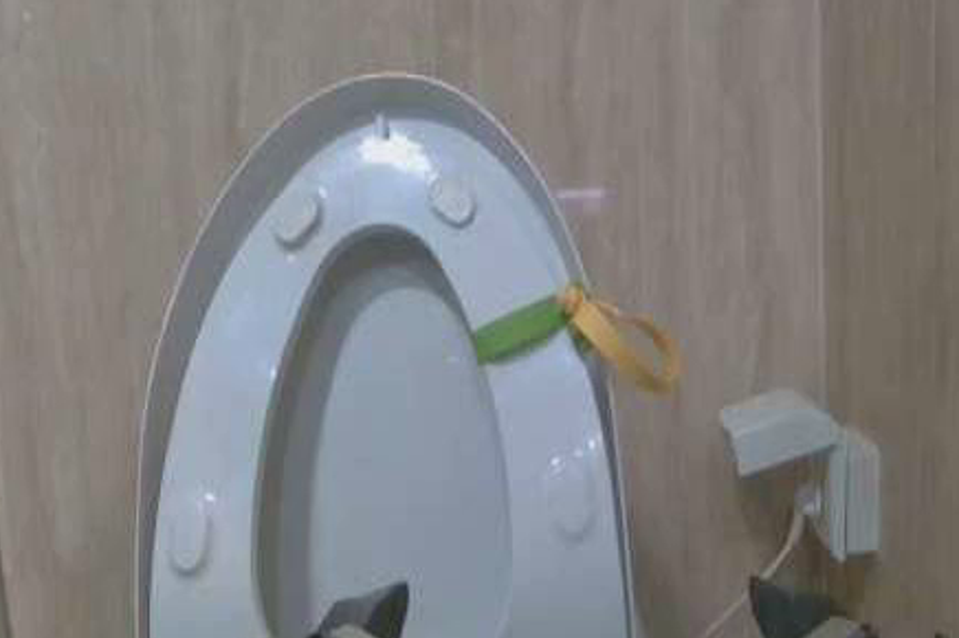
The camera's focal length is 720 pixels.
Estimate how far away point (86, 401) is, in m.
0.902
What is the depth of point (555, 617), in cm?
54.0
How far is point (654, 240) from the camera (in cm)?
89.3
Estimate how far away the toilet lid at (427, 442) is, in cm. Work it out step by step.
Actual size ≈ 37.2 cm
Edge pixels: (140, 473), (612, 423)
Apparent size = √((612 − 140)² + (473 − 423)²) = 475 px
Depth = focal length × actual size ÷ apparent size = 720 × 37.2 ÷ 475 = 56.4 cm
